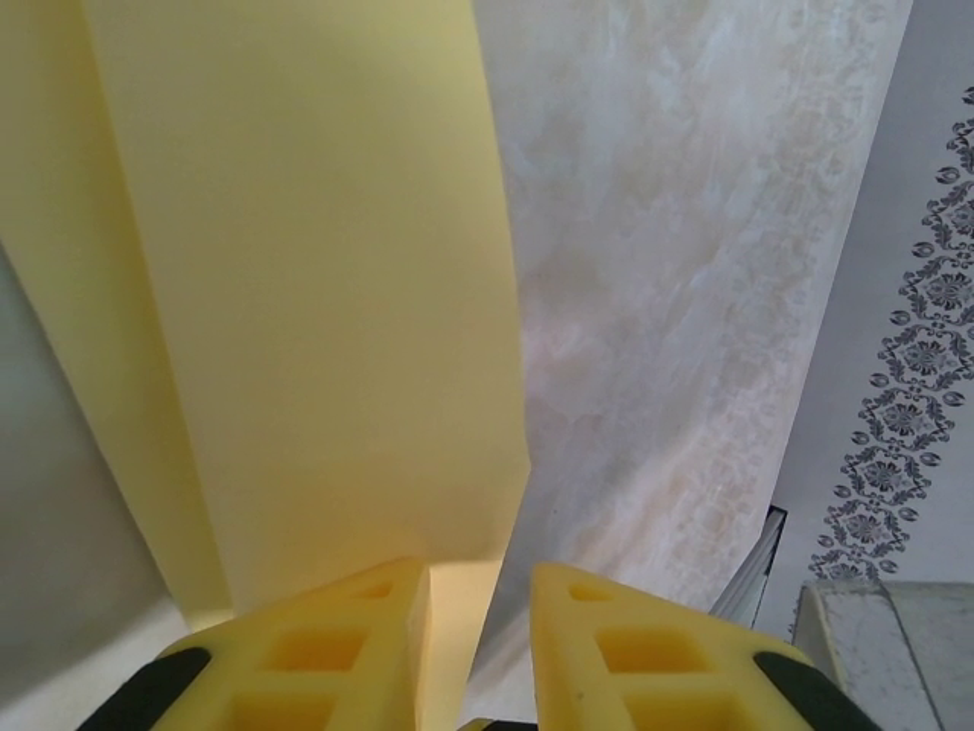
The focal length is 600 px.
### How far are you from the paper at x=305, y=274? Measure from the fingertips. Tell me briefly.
Distance from the fingertips to the paper at x=305, y=274: 5.6 centimeters.

